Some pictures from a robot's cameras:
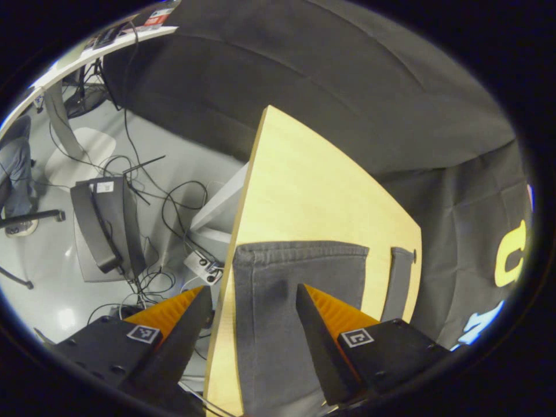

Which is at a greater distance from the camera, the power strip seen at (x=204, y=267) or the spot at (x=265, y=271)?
the power strip seen at (x=204, y=267)
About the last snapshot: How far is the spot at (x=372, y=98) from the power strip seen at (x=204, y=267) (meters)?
1.148 m
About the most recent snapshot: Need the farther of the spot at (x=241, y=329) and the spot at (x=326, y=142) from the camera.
the spot at (x=326, y=142)
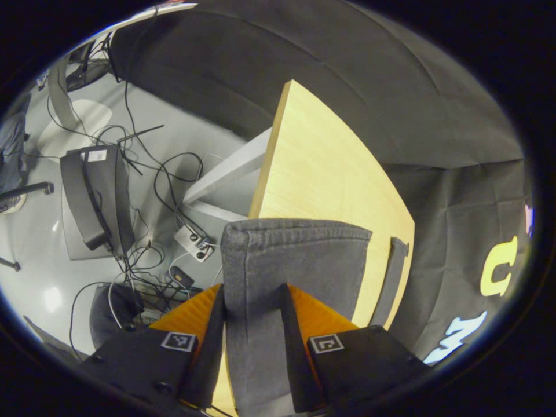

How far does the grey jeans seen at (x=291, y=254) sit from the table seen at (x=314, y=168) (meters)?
0.110 m
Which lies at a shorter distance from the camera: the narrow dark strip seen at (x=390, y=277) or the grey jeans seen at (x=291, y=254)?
the grey jeans
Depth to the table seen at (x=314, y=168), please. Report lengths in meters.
0.199 m
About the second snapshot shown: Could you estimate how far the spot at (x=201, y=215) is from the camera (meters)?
0.832 m
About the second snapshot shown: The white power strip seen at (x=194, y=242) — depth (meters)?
0.754 m
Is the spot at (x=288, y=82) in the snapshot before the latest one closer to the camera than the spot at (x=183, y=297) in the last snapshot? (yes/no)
yes
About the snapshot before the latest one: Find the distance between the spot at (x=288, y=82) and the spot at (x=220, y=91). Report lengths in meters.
0.303 m
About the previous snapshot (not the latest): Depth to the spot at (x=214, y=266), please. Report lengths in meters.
0.780 m
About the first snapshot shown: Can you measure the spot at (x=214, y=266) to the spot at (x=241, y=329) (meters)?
0.724 m
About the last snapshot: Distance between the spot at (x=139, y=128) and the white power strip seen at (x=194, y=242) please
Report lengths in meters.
0.715 m
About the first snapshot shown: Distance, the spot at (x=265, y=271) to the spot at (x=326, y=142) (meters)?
0.278 m
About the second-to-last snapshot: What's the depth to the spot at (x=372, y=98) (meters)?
0.592 m
